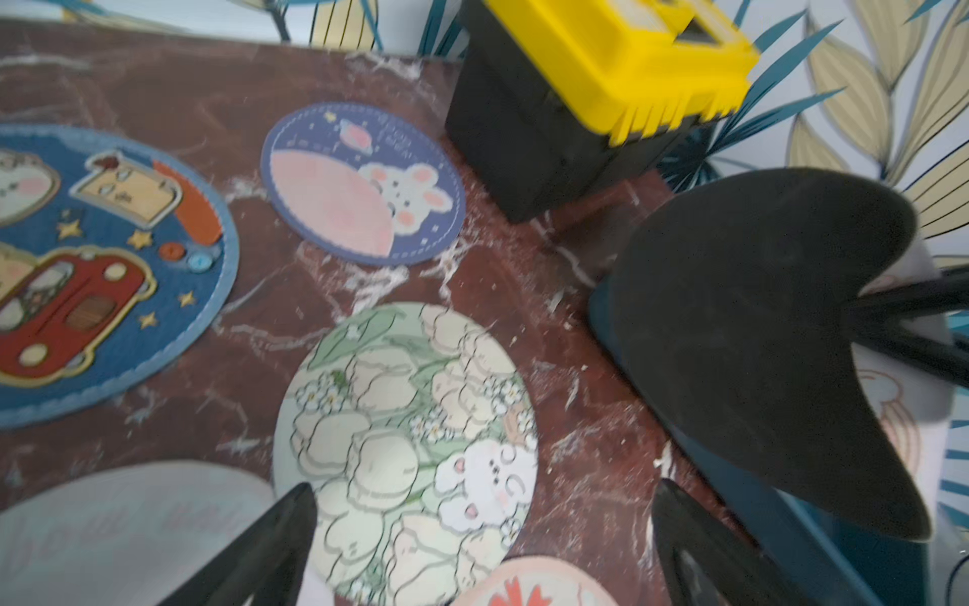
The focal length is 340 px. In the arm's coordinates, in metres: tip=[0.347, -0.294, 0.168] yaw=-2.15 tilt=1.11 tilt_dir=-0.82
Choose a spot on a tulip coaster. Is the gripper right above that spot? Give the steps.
Tulip coaster: pixel (405, 425)
Spot straight below the gripper: (380, 519)
Gap right in the image ~ 0.008 m
Gap up in the image ~ 0.051 m
Image right, in the arm's axes = (cos(yaw), sin(yaw)) = (cos(-2.15), sin(-2.15)) = (-0.547, -0.837)
Image up, in the arm's axes = (-sin(yaw), cos(yaw)) = (0.837, -0.547)
Move = gap right * image right + gap up * image up = 0.008 * (-0.547, -0.837) + 0.051 * (0.837, -0.547) = (0.038, -0.035) m
Goal = tip + move = (0.347, -0.294) + (0.038, -0.035) = (0.385, -0.329) m
Distance to move = sqrt(0.038**2 + (-0.035)**2) = 0.052 m
Lined up (within 0.02 m)? 0.052 >= 0.02, so no
